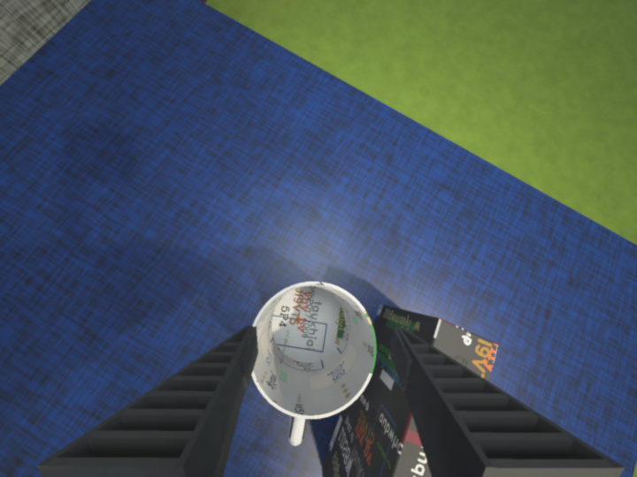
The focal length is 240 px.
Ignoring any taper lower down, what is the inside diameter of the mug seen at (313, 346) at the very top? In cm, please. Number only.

7.9

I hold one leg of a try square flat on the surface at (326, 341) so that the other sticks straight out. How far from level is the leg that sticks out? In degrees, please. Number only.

90

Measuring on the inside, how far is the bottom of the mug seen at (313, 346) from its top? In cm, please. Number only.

9.6

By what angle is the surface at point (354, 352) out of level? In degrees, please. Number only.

89

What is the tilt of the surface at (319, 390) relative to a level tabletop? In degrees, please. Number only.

89

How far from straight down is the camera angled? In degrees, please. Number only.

12

